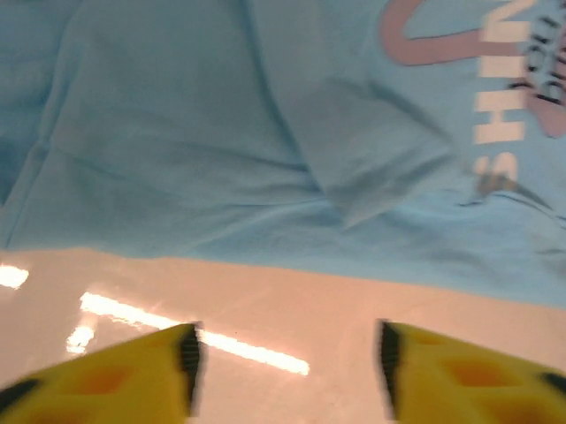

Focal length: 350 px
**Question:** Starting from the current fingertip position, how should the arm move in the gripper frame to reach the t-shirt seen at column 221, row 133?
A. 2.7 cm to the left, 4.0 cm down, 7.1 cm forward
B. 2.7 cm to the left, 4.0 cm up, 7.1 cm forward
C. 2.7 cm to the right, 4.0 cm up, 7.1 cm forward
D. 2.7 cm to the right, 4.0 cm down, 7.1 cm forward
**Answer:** B. 2.7 cm to the left, 4.0 cm up, 7.1 cm forward

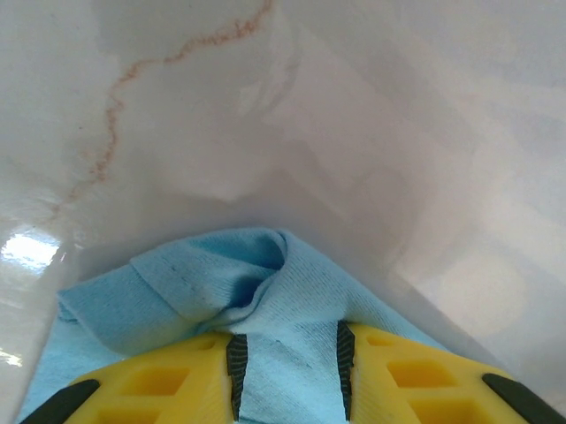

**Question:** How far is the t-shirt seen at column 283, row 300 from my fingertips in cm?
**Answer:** 2.0 cm

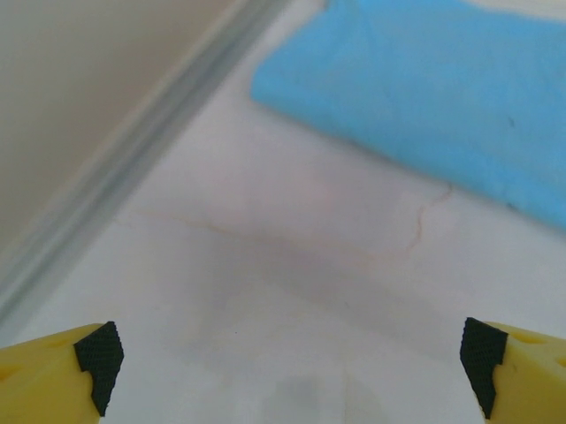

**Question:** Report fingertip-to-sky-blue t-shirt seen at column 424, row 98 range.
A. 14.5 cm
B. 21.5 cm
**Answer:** B. 21.5 cm

